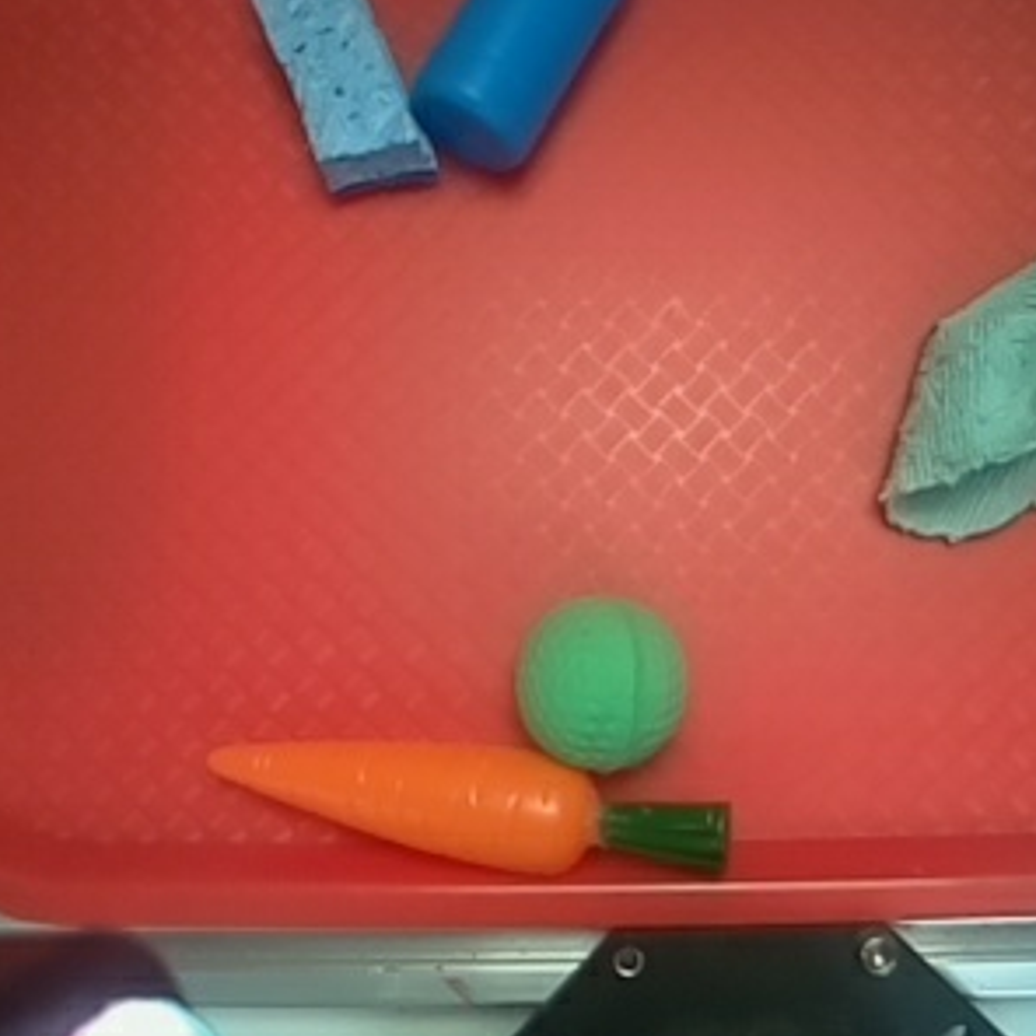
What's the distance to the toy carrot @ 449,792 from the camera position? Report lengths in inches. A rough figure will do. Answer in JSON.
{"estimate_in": 11}
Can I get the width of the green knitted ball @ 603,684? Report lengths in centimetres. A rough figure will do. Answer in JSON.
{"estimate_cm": 4}
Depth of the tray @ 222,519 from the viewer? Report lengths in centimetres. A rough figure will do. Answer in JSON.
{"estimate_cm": 29}
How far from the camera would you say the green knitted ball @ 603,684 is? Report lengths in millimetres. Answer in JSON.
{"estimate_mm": 266}
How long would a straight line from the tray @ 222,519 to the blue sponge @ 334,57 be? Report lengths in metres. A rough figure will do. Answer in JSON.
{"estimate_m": 0.12}
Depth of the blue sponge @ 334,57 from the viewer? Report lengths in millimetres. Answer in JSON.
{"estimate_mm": 289}
